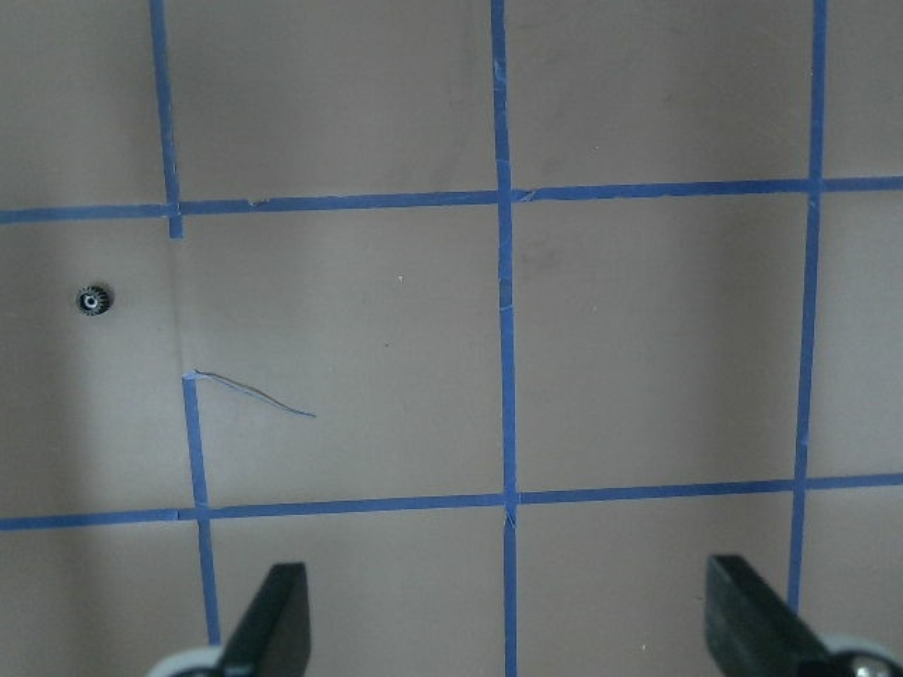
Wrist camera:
Q: How far forward is the gear, measured from the fingertips along where the gripper points?
A: approximately 0.338 m
Q: can u tell if the gear is left or right of gripper
A: left
